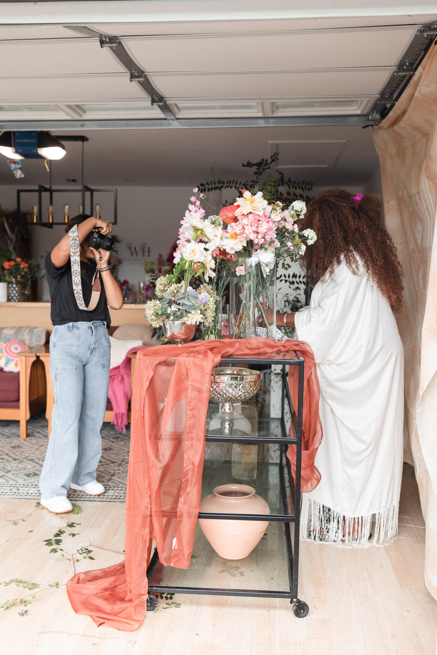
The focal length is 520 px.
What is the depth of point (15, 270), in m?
4.988
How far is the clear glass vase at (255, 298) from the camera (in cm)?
196.0
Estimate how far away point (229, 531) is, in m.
1.884
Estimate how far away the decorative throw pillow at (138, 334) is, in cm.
444.5
